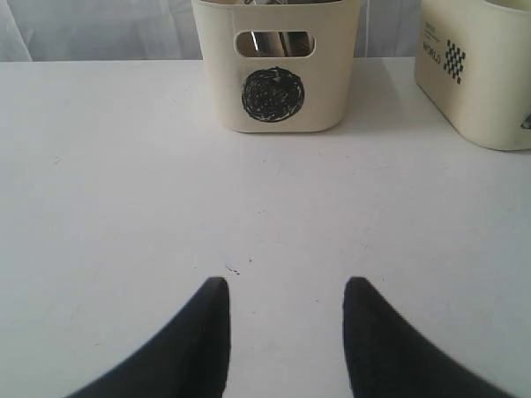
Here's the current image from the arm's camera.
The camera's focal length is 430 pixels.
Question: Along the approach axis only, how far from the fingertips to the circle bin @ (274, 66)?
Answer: 13.9 inches or so.

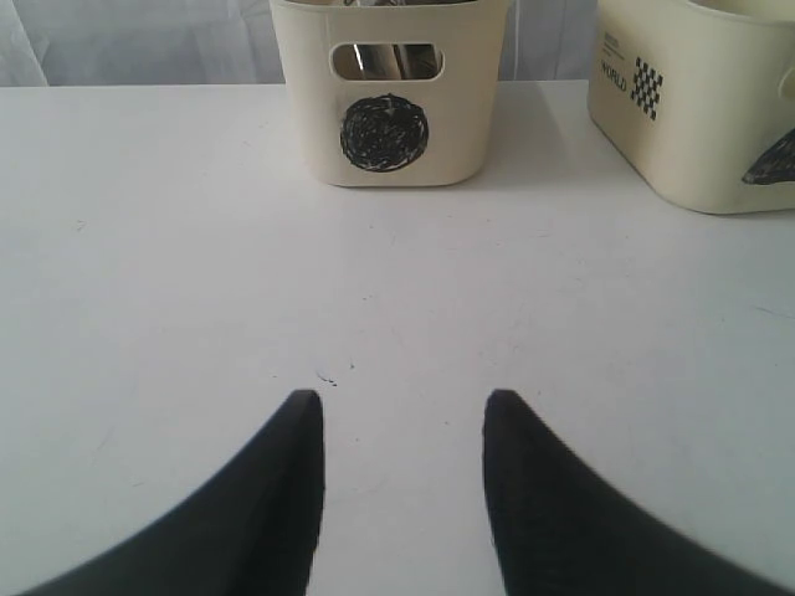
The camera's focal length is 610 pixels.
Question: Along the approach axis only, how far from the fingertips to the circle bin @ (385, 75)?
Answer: 14.3 inches or so.

